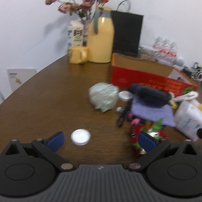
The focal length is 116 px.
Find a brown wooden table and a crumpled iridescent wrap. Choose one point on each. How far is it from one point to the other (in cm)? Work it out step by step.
Brown wooden table: pixel (44, 99), depth ≈ 27.8 cm
Crumpled iridescent wrap: pixel (103, 96), depth ≈ 23.1 cm
Offset across the image ≈ 15.2 cm
Depth offset = 27.8 - 23.1 = 4.7 cm
Total distance = √(offset across the image² + depth offset²) = √(15.2² + 4.7²) = 15.9 cm
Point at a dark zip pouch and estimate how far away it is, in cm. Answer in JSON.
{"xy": [149, 94], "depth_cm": 21.2}
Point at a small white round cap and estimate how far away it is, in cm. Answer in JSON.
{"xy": [80, 137], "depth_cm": 18.8}
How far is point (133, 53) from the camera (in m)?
0.657
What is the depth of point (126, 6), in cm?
56.9
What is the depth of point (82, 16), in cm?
55.0
